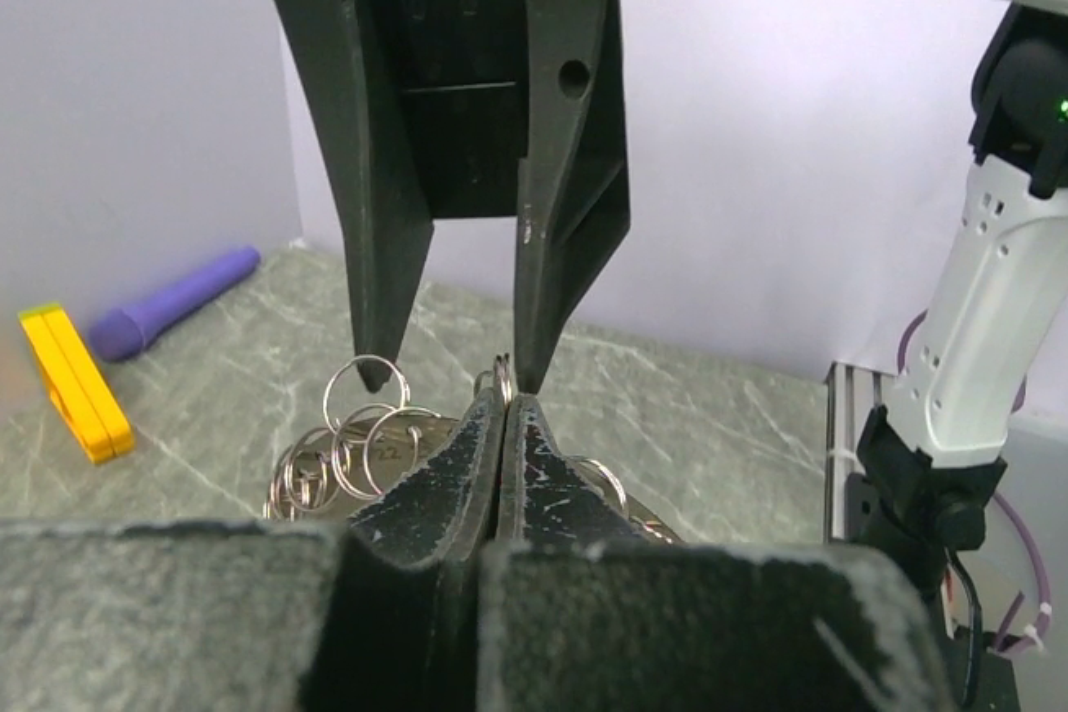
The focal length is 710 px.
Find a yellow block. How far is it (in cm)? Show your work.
Location: (77, 389)
Edge pixels: (32, 308), (115, 456)
Size in the image = √((115 - 32)² + (456 - 308)²) = 170 px
True size ≈ 14.6 cm
Distance from the camera = focal length × true size / size in the image = 710 × 14.6 / 170 = 61.0 cm
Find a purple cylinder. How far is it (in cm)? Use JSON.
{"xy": [131, 327], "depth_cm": 69.5}
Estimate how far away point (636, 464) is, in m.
0.646
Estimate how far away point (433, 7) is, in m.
0.196
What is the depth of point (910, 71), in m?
0.637
